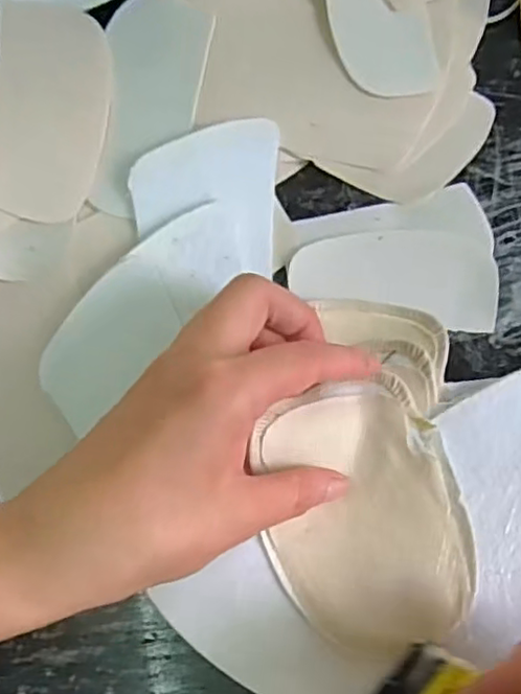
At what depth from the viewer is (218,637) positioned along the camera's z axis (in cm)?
23.5

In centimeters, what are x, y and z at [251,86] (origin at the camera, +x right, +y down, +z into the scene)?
(-0.1, -10.7, 30.1)

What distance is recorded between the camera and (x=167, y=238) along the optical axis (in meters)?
0.291

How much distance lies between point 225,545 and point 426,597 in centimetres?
8.9

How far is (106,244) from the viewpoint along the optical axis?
29.4 centimetres

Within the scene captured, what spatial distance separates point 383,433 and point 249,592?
0.276ft

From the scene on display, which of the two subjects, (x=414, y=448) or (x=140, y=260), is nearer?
(x=414, y=448)

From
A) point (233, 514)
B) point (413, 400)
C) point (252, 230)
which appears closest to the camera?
point (233, 514)

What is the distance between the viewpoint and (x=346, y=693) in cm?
24.1

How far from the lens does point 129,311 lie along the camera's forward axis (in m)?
0.285

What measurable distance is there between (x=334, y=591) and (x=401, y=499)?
46 millimetres

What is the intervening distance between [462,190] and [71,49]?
0.175 metres

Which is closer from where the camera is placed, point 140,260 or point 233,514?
point 233,514

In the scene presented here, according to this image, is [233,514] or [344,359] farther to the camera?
[344,359]

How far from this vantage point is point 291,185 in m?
0.308

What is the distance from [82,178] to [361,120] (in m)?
0.121

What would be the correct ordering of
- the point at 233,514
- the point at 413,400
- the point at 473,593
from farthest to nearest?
the point at 413,400
the point at 473,593
the point at 233,514

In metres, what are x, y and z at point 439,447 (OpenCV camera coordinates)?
(0.075, 0.042, 0.259)

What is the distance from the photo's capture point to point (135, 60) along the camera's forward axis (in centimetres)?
30.5

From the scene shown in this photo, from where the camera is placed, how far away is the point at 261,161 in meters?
0.299

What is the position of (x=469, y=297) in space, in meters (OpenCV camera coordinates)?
(0.095, -0.022, 0.290)

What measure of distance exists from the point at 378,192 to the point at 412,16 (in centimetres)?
8.1

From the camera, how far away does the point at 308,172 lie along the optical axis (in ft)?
1.016
